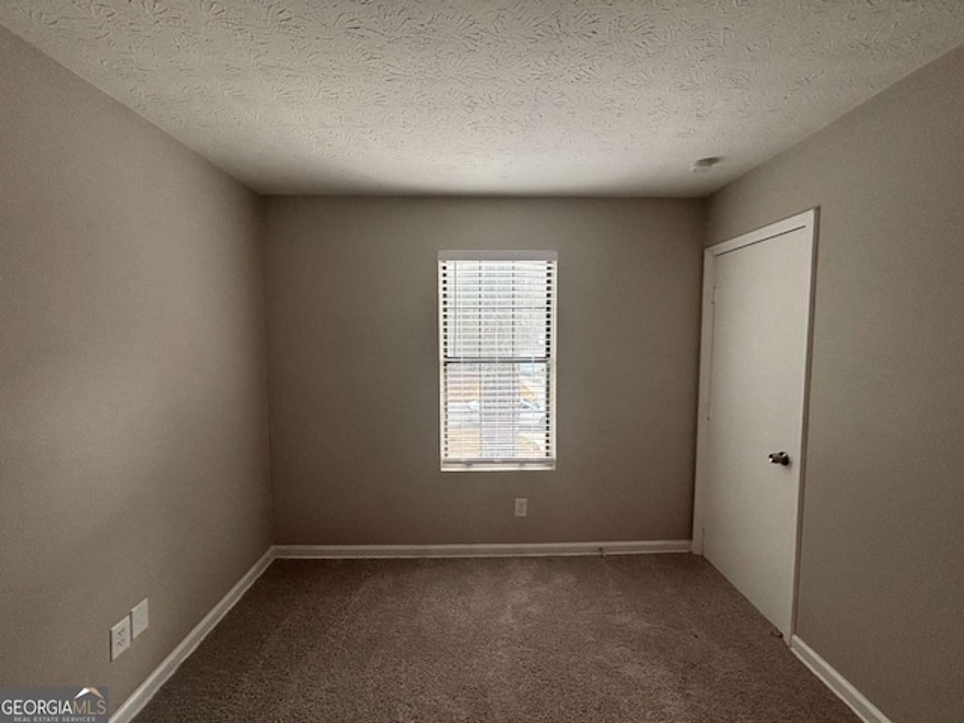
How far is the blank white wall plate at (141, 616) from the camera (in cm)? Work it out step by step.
Endpoints: (146, 598), (133, 639)
True size ≈ 17.3 cm
Size in the image = √((146 - 133)² + (639 - 598)²) = 43 px
Focal length ≈ 420 px
Depth = focal length · true size / size in the image = 420 · 17.3 / 43 = 169.0 cm
